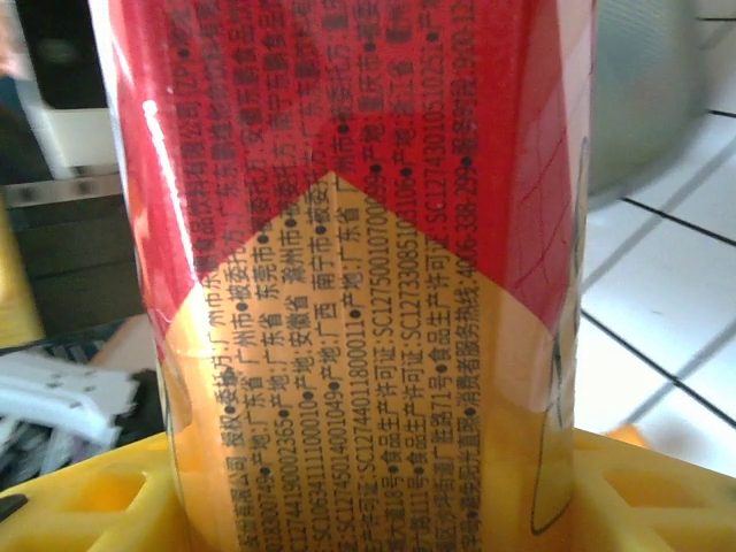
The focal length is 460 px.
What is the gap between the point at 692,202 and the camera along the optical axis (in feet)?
1.14

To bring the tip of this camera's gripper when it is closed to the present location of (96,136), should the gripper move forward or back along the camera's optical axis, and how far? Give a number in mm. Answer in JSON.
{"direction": "forward", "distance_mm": 85}

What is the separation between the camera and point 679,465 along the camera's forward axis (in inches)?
2.72

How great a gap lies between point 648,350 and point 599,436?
276 millimetres

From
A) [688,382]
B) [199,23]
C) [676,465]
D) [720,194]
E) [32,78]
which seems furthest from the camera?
[720,194]

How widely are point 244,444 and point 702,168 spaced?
42.6 cm

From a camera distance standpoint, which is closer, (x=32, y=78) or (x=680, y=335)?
(x=32, y=78)

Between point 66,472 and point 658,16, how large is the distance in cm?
39.3

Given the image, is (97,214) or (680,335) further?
(680,335)

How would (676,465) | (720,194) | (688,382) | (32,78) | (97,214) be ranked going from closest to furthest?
(676,465) < (32,78) < (97,214) < (688,382) < (720,194)

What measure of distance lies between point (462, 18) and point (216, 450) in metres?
0.06

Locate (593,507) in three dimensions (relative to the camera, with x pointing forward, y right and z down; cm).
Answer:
(6.1, 3.1, 3.1)

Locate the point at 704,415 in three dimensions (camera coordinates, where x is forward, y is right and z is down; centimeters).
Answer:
(27.0, 20.2, 8.1)

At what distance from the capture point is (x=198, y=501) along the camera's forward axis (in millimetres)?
61

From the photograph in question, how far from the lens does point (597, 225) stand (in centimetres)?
39.2

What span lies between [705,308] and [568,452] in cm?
30.9

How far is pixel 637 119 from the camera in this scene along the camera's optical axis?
0.34 m

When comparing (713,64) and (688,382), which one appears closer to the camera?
(688,382)

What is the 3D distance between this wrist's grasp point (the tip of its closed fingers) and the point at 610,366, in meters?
0.29

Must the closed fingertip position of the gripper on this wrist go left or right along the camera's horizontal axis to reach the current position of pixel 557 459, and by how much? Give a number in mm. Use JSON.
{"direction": "right", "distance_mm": 24}

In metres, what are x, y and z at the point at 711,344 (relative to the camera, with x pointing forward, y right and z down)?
(0.288, 0.220, 0.041)

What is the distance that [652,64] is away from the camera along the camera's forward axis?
12.51 inches

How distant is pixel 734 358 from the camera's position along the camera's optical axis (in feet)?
0.90

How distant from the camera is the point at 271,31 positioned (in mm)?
49

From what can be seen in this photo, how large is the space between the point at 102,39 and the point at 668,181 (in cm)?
42.6

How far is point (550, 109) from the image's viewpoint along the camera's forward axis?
0.173ft

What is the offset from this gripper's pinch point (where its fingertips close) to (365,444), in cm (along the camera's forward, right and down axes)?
(-3.5, -0.2, -1.3)
